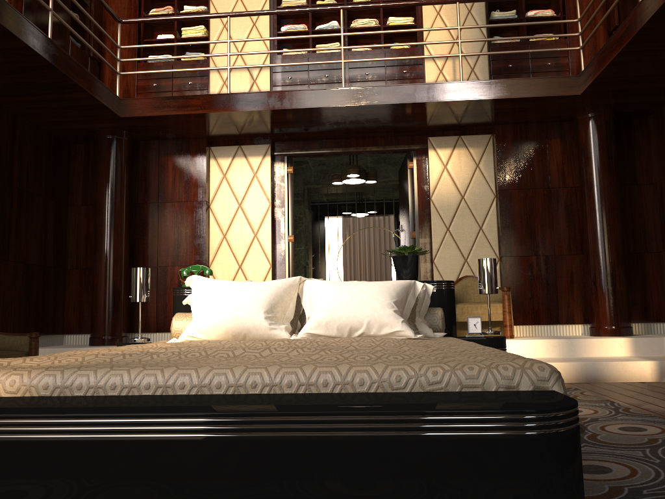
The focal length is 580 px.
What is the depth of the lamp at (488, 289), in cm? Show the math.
Edge pixels: (486, 257), (489, 335)
Physical size ≈ 39.5 cm
Size in the image = √((489 − 486)² + (335 − 257)²) = 78 px
Distance from the camera = focal length × physical size / size in the image = 580 × 39.5 / 78 = 293.7 cm
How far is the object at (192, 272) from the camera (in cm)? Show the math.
Edge pixels: (180, 281), (211, 269)
Physical size ≈ 19.0 cm
Size in the image = √((211 − 180)² + (281 − 269)²) = 33 px
Distance from the camera = focal length × physical size / size in the image = 580 × 19.0 / 33 = 333.9 cm
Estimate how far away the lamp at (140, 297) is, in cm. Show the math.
Edge pixels: (140, 267), (139, 343)
Physical size ≈ 40.1 cm
Size in the image = √((140 − 139)² + (343 − 267)²) = 76 px
Distance from the camera = focal length × physical size / size in the image = 580 × 40.1 / 76 = 306.0 cm
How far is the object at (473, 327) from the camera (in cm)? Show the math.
Edge pixels: (474, 316), (474, 338)
Physical size ≈ 10.6 cm
Size in the image = 338 − 316 = 22 px
Distance from the camera = focal length × physical size / size in the image = 580 × 10.6 / 22 = 279.5 cm
